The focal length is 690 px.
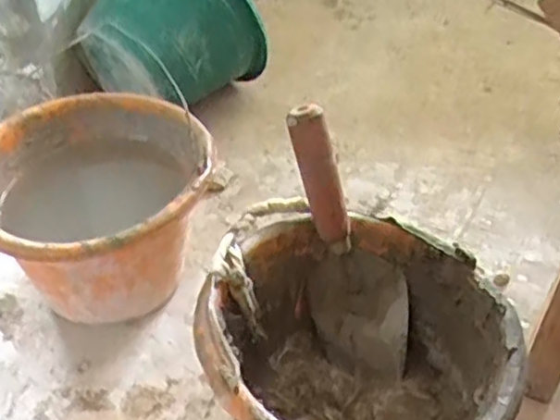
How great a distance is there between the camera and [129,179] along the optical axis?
2.788ft

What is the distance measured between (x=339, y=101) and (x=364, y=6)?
9.85 inches

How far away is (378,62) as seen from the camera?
1.114 m

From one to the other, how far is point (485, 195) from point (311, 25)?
0.457 meters

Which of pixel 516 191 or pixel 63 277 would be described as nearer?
pixel 63 277

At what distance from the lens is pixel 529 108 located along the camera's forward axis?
1.050 meters

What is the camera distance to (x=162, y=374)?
2.289ft

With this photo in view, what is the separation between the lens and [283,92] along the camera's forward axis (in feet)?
3.544

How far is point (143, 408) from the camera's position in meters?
0.666

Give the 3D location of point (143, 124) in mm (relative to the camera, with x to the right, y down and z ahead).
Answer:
(-149, -94, 759)

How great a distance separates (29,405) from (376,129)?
0.601 metres

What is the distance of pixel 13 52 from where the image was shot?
0.891 meters

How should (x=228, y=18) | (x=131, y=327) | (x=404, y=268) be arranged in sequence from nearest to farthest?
(x=404, y=268), (x=131, y=327), (x=228, y=18)

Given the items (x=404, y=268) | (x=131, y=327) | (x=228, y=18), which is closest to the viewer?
(x=404, y=268)

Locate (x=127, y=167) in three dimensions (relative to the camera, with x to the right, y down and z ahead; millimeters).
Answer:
(-183, -50, 830)

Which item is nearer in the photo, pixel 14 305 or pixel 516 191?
pixel 14 305

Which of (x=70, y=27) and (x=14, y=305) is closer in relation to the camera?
(x=14, y=305)

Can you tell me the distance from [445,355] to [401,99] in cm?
52.7

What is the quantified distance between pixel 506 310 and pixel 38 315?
0.487m

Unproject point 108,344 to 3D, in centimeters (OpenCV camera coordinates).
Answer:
(-18.0, 14.1, 72.6)

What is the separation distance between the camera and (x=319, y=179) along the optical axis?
55.3 centimetres

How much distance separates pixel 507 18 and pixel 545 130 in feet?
0.847

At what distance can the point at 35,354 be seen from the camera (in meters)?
0.717
